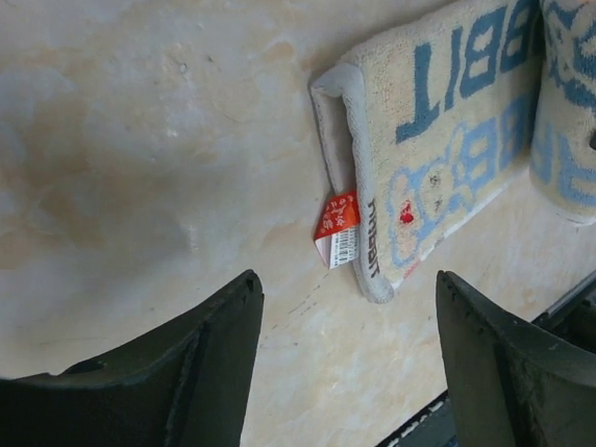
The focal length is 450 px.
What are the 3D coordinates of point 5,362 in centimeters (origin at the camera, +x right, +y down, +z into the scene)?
(-8.4, 4.0, 13.9)

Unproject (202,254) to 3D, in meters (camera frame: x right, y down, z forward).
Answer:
(-0.034, 0.011, 0.168)

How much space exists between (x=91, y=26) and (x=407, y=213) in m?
0.15

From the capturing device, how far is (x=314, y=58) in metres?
0.17

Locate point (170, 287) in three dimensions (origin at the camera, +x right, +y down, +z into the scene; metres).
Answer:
(-0.044, 0.022, 0.164)

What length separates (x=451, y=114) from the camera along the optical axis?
226 millimetres

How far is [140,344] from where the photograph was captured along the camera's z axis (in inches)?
3.57

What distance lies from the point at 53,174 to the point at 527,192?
31.9cm

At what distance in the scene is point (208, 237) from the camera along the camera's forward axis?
168 millimetres

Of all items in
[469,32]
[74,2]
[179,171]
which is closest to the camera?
[74,2]

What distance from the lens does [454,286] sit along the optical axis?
12.5 centimetres

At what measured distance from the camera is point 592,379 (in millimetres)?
60

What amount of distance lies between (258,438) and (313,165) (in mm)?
134

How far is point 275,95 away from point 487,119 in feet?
0.47

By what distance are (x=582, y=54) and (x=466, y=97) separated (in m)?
0.06

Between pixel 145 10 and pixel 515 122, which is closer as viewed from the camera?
pixel 145 10

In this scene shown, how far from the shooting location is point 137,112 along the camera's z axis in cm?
13.9

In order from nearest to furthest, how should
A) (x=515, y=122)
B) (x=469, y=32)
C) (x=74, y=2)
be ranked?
(x=74, y=2)
(x=469, y=32)
(x=515, y=122)

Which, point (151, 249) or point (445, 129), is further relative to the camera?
point (445, 129)

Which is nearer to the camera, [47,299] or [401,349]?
[47,299]

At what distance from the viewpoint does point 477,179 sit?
0.26 m

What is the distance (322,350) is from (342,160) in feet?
0.33

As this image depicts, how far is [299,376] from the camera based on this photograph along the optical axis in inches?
8.84
